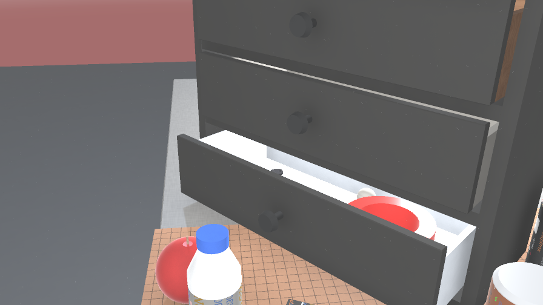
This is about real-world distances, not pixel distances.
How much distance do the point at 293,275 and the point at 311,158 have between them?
150 mm

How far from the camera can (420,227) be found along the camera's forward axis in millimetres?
595

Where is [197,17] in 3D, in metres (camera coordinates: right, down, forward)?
(-0.103, -0.190, 0.691)

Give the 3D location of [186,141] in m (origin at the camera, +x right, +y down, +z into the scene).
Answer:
(-0.124, -0.015, 0.715)

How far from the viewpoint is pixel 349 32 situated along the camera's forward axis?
0.527 metres

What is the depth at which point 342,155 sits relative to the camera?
58.6cm

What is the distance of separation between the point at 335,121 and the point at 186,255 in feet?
0.746

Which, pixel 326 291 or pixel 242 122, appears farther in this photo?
pixel 242 122

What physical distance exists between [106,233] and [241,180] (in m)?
1.694

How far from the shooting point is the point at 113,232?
2.173 m

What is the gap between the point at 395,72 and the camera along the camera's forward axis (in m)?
0.504

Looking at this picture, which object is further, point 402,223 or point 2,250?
point 2,250

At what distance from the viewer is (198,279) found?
448mm

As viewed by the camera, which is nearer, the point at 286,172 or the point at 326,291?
the point at 326,291

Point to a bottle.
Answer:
[214,269]

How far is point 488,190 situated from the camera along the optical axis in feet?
1.594

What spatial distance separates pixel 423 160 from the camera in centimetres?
51.3

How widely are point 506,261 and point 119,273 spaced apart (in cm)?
162.1
